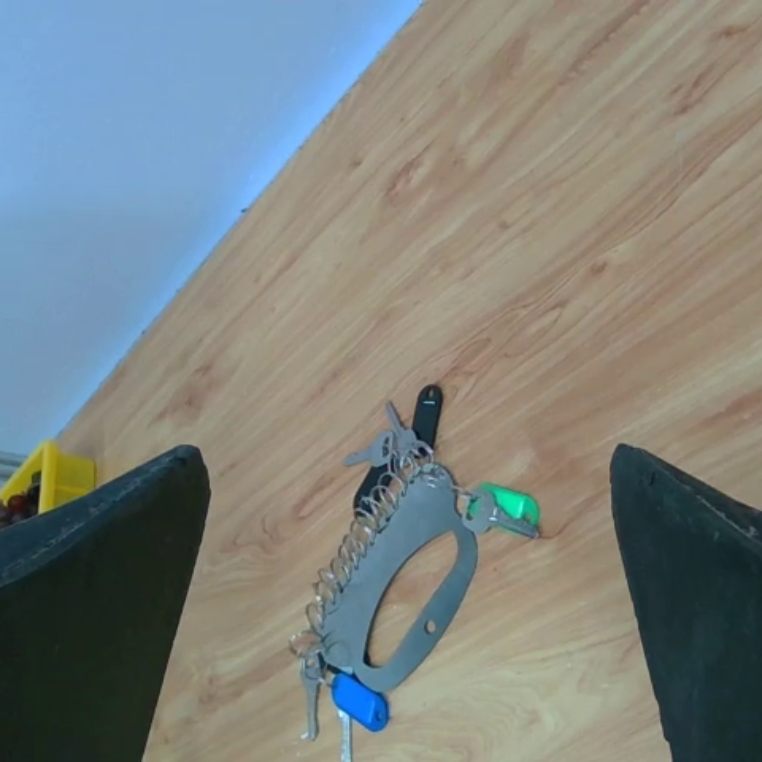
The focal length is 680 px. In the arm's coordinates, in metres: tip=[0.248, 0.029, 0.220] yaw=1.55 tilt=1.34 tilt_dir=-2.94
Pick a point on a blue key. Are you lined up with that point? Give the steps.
Blue key: at (357, 699)
Where the gripper would land if lowered straight down: (742, 550)
Offset right in the picture: about -0.240 m
Offset up in the picture: about -0.069 m
Picture right, in the arm's axes = (cos(yaw), sin(yaw)) = (cos(1.55), sin(1.55)) = (0.021, 1.000)
Picture up, in the arm's axes = (-sin(yaw), cos(yaw)) = (-1.000, 0.021)
Move = offset right * picture right + offset up * picture up = -0.240 * (0.021, 1.000) + (-0.069) * (-1.000, 0.021) = (0.064, -0.241) m
New position = tip + move = (0.248, 0.029) + (0.064, -0.241) = (0.312, -0.212) m
Length of the move = sqrt(0.064^2 + (-0.241)^2) = 0.249 m
Lined up (within 0.02 m)? 0.249 >= 0.02, so no
